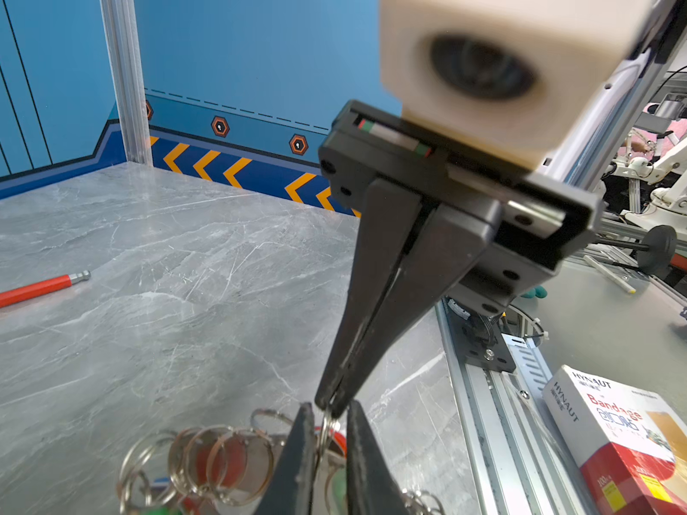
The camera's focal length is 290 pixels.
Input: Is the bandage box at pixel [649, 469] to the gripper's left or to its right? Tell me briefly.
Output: From what I can see, right.
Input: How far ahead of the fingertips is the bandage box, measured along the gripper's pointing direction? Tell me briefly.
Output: 6.8 cm in the pointing direction.
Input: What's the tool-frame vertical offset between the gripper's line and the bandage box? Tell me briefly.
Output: A correction of 15.9 cm down.
